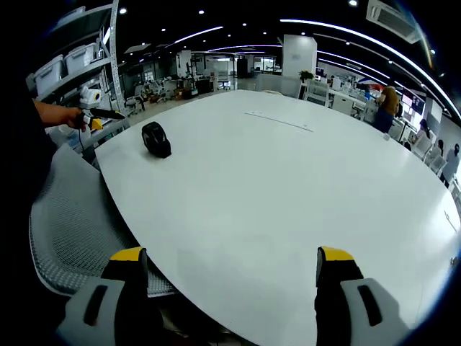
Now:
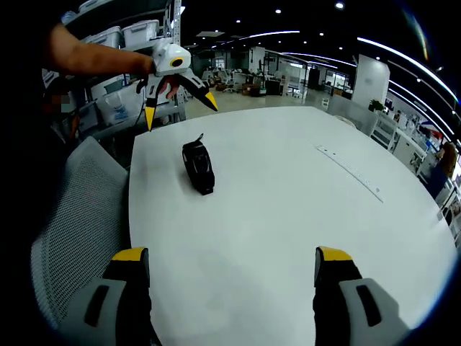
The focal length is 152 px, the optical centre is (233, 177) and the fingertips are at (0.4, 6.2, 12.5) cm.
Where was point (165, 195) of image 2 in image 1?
[135, 169]
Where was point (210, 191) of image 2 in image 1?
[169, 153]
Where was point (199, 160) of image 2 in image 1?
[157, 130]
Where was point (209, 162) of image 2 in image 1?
[164, 133]
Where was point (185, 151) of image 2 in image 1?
[144, 131]
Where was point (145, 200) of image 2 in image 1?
[121, 179]
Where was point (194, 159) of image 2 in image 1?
[153, 131]
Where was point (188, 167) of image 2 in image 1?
[149, 142]
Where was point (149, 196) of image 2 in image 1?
[122, 174]
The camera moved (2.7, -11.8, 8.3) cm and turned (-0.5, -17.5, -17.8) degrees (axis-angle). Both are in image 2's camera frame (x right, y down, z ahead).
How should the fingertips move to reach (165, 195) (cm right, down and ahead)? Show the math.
Match in image 1: (135, 169)
Lens distortion: too large to triangulate
Estimated depth ~ 30.2 cm
Right of the camera ~ -14.6 cm
Down from the camera ~ 3.8 cm
From the fingertips = (right, down, depth) - fingertips = (-14.6, 3.8, 30.2) - (0.4, 6.2, 12.5) = (-15.0, -2.4, 17.7) cm
If I closed now, would that point be between the fingertips? no
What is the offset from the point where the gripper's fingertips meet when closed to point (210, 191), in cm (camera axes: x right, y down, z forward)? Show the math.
Match in image 1: (169, 153)
Lens distortion: small
Without the rotation = (169, 153) rotated by (0.5, 17.5, 17.8) degrees = (228, 143)
Disparity in y = 143 - 191 = -48 px
Pixels from centre = 143 - 177 = -34 px
Depth = (focal length * move down - pixels from centre * move ahead) / disparity = (152 * (-11.8) - (-34) * 8.3) / (-48) = (-1793.6 - (-282.2)) / (-48) = -1511.4 / (-48) = 31.5 cm
Right of the camera = (x - centre x) * depth / focal length = (210 - 233) * 31.5 / 152 = -4.8 cm
Down from the camera = (y - centre y) * depth / focal length = (191 - 177) * 31.5 / 152 = 2.9 cm
From the fingertips = (right, down, depth) - fingertips = (-4.8, 2.9, 31.5) - (0.4, 6.2, 12.5) = (-5.2, -3.3, 19.0) cm
If I closed now, would that point be between the fingertips? no
